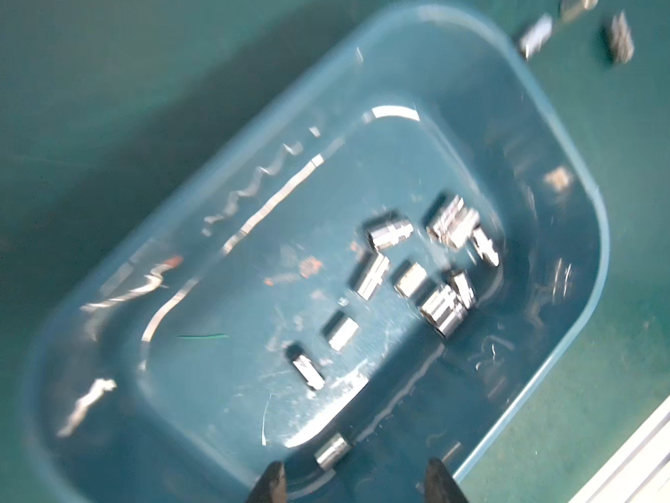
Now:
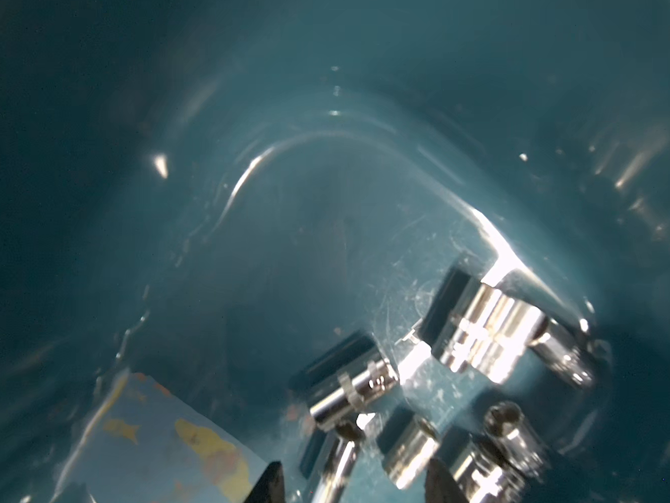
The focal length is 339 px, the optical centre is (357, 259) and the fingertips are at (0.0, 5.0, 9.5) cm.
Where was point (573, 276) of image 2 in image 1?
[494, 205]
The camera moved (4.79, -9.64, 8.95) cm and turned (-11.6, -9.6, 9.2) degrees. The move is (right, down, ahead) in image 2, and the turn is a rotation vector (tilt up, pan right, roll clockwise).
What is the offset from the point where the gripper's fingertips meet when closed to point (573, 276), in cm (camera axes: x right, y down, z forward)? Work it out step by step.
Same point in image 1: (494, 205)
Lens distortion: small
Corrected for the turn = (494, 205) rotated by (11.6, 9.6, -9.2) degrees = (559, 93)
Parallax in y = 93 − 276 = -183 px
Pixels from centre = 93 − 259 = -166 px
Depth = (focal length × move down − pixels from centre × move ahead) / parallax = (339 × (-9.64) − (-166) × 8.95) / (-183) = (-3267.96 − (-1485.7)) / (-183) = -1782.26 / (-183) = 9.7 cm
Right of the camera = (x − centre x) × depth / focal length = (573 − 357) × 9.7 / 339 = 6.2 cm
Down from the camera = (y − centre y) × depth / focal length = (276 − 259) × 9.7 / 339 = 0.5 cm
Offset = (right, down, depth) − fingertips = (6.2, 0.5, 9.7) − (0.0, 5.0, 9.5) = (6.2, -4.5, 0.2) cm
Between the fingers? no
